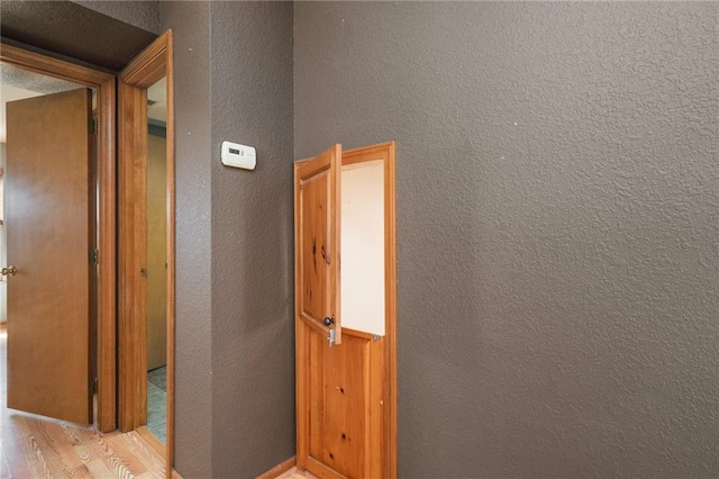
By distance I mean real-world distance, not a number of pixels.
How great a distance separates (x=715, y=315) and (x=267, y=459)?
6.50ft

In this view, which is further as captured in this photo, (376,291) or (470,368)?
(376,291)

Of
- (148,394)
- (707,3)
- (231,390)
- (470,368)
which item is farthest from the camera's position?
(148,394)

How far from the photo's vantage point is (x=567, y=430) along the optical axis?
126 centimetres

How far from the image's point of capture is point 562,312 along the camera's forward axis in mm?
1265

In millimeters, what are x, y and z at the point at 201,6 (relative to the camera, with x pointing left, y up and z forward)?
(734, 1085, 1710)

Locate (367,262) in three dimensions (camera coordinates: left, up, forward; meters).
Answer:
(-0.06, -0.17, 2.78)

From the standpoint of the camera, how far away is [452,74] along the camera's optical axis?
4.95 feet

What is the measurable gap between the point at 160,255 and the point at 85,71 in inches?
69.4

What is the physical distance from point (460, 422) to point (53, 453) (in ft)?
7.73

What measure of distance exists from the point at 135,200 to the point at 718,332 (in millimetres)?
2871

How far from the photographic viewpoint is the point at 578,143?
1.23 m

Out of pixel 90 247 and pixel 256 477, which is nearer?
pixel 256 477

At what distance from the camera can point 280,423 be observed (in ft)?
6.57

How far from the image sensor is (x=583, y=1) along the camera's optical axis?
1220mm

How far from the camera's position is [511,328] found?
137 cm

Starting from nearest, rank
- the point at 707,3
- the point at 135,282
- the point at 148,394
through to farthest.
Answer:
the point at 707,3
the point at 135,282
the point at 148,394

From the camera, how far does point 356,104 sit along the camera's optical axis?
1.81 meters

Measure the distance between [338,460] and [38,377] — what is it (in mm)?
2235

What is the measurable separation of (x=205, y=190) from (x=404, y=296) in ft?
3.42

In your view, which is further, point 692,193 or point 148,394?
point 148,394

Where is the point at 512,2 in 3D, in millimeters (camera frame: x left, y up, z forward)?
(-568, 876, 1361)

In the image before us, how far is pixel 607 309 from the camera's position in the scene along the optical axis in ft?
3.88
